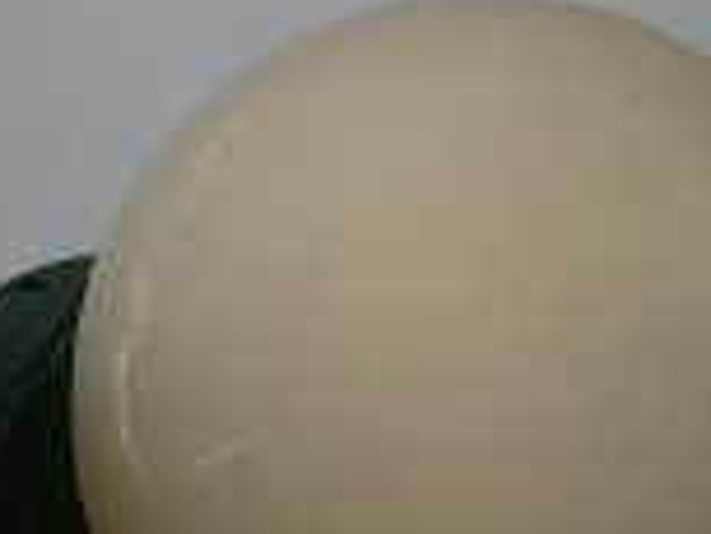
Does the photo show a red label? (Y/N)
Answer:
N
What's the range from the camera to the cream-white rounded soap bar seen at x=494, y=383? Use a full sentence. Write N/A for anything that's not in the picture.
Answer:
The camera is separated from the cream-white rounded soap bar seen at x=494, y=383 by 7.2 cm.
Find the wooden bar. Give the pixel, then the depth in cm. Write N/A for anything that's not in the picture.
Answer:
N/A
